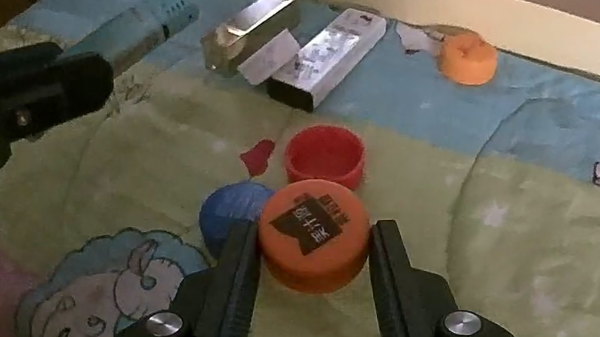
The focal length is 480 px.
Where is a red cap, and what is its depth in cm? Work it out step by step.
Location: (325, 155)
Opposite edges: (284, 150), (365, 160)
Apparent size = √((365 - 284)² + (160 - 150)²) = 82 px
True size ≈ 3.1 cm
Distance from the camera = focal length × true size / apparent size = 480 × 3.1 / 82 = 18.1 cm
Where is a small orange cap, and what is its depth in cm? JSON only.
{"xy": [467, 58], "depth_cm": 22.6}
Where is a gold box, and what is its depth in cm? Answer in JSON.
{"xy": [249, 31], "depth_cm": 23.7}
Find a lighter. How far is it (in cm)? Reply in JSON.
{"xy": [142, 31], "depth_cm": 16.3}
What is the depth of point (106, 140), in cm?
20.0
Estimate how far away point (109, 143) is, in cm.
19.8
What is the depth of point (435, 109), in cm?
21.4
